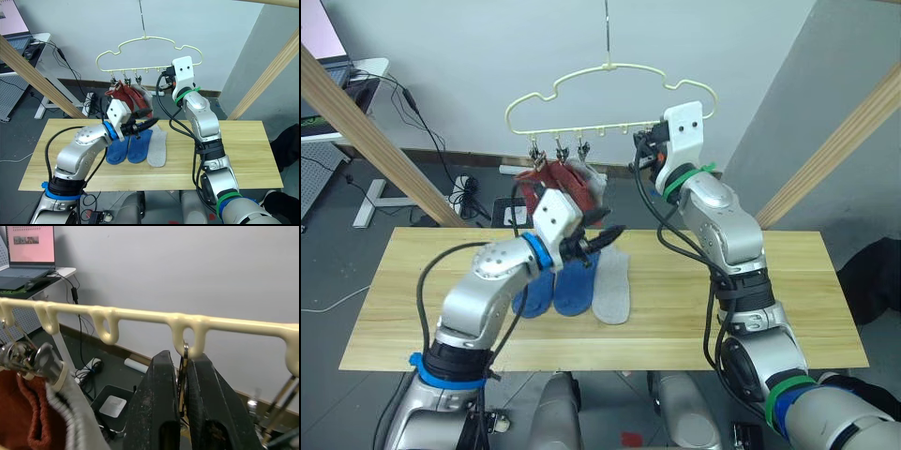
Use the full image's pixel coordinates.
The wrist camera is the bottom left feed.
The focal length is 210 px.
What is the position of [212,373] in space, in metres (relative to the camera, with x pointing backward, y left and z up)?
(-0.075, -0.023, -0.013)

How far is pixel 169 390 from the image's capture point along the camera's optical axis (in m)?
0.068

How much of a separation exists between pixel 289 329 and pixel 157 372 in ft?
0.157

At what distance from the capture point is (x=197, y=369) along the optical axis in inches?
3.04

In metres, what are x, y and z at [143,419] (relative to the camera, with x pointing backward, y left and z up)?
(-0.062, 0.002, -0.024)

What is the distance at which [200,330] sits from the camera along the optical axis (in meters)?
0.078

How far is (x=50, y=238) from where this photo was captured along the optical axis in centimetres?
104.6

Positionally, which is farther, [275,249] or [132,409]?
[275,249]

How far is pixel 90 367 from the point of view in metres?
1.217

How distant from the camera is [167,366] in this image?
0.257ft

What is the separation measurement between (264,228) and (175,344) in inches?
27.71

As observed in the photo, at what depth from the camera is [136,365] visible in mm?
1231

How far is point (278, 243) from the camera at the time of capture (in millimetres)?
604

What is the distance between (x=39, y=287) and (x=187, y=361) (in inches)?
38.91

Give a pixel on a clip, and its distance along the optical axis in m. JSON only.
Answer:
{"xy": [184, 371], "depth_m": 0.083}

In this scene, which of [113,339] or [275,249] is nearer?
[113,339]

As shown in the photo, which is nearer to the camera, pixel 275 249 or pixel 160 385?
pixel 160 385

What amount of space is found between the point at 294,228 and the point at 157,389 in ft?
2.365
